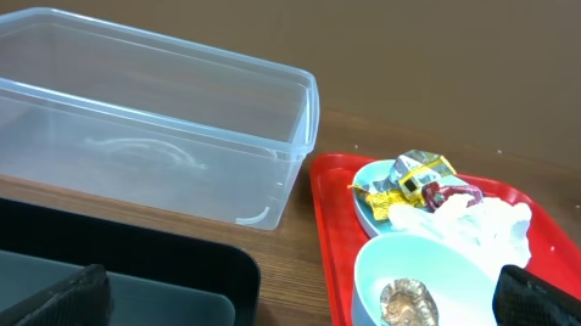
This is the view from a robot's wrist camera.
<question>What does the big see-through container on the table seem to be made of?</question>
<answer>clear plastic</answer>
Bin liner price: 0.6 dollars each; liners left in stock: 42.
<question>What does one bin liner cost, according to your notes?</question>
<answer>One bin liner costs 0.6 dollars.</answer>
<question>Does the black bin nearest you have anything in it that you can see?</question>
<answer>no, it looks empty</answer>
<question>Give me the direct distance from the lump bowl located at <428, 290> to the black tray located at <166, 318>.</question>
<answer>7 inches or so.</answer>
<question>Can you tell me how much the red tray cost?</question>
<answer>I can't tell what the red tray cost from this photo.</answer>
